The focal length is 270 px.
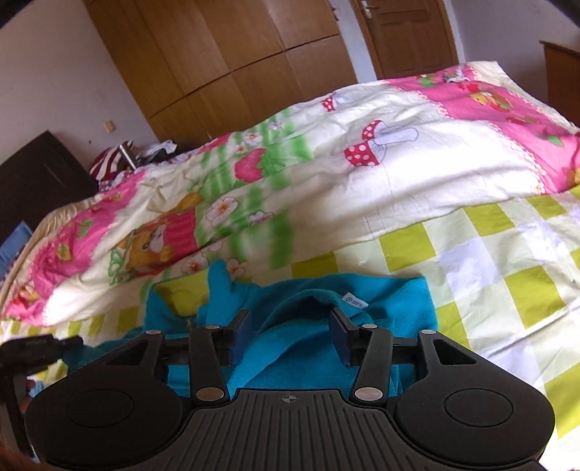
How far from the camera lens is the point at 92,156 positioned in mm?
1316

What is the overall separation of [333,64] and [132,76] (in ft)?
5.22

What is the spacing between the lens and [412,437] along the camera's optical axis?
0.135ft

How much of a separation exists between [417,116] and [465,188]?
0.26 meters

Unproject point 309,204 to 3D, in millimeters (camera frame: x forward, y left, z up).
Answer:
(384, -26, 65)

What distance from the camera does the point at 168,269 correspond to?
0.42m

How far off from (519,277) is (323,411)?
0.842 ft

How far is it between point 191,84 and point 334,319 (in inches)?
85.39

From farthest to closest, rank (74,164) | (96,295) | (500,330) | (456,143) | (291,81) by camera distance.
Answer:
(291,81)
(74,164)
(96,295)
(456,143)
(500,330)

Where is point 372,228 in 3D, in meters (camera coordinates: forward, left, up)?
(0.317, -0.097, 0.027)

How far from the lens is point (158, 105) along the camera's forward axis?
179.4 centimetres

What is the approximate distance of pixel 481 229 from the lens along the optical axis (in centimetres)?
24.4

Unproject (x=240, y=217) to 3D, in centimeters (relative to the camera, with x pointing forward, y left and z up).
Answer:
(42.6, 8.1, 5.3)

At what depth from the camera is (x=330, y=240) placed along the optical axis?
1.097 ft

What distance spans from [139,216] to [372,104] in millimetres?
701

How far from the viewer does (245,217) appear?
42.3 cm

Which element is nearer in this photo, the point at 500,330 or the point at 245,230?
the point at 500,330

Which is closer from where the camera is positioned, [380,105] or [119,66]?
[380,105]

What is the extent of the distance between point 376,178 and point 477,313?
0.730 feet

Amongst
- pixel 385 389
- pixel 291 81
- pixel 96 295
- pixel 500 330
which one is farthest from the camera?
pixel 291 81

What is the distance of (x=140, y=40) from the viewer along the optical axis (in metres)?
1.38

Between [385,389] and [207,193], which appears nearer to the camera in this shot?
[385,389]

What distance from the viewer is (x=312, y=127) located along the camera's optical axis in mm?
586
